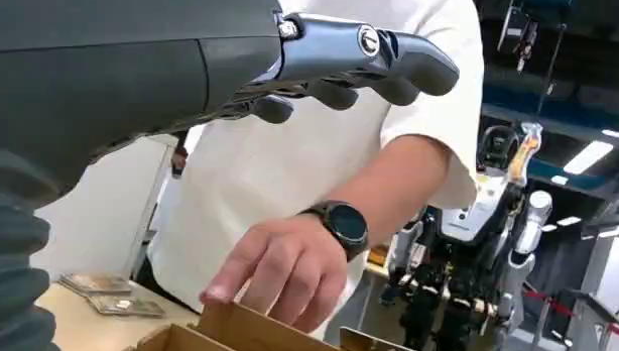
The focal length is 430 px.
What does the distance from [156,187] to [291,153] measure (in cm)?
22.7

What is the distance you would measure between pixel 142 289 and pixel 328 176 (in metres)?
0.327

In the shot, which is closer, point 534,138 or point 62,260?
point 62,260

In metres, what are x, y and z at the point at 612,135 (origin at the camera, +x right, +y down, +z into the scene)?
(2.691, -0.360, 3.638)

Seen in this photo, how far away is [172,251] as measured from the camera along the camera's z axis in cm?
71.5

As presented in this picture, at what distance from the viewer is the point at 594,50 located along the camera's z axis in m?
3.150

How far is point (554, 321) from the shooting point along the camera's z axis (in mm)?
4969

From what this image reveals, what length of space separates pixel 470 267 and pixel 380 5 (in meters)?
1.570

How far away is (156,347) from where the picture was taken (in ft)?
0.836

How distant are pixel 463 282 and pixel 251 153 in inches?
61.89

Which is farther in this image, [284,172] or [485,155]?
[485,155]

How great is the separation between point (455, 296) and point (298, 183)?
1.548 meters

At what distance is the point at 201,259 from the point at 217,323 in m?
0.411

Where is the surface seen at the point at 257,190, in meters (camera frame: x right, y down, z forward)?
(-0.078, 0.023, 0.665)

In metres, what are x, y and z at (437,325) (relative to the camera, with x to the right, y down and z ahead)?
(0.607, 0.713, 1.976)

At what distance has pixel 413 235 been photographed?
2148mm

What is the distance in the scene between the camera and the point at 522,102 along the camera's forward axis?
392.8 cm

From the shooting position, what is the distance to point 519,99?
3.948 m

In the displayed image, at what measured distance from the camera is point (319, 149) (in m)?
0.651

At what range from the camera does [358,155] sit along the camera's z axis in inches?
25.40

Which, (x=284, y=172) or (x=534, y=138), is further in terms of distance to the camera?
(x=534, y=138)
